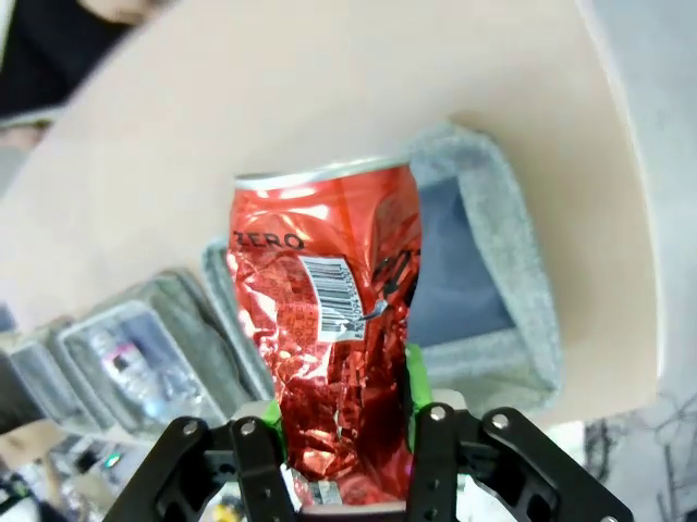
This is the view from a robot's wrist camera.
Which is at less depth: the crushed red can at 327,359 or point 611,336?
the crushed red can at 327,359
What distance is there between point 622,333 and the crushed red can at 327,359?
34.7 cm
Find out if point 587,134 is farther than 45 cm from the camera
Return a boolean.
false
For my depth test, please say which of point 451,82 and point 113,345 is the farther object.
point 113,345
At what distance from the camera does point 144,260 appear?
48.0 cm
How far would I have to move to get from point 338,120 to point 113,345 in a straight line?
45.4 cm
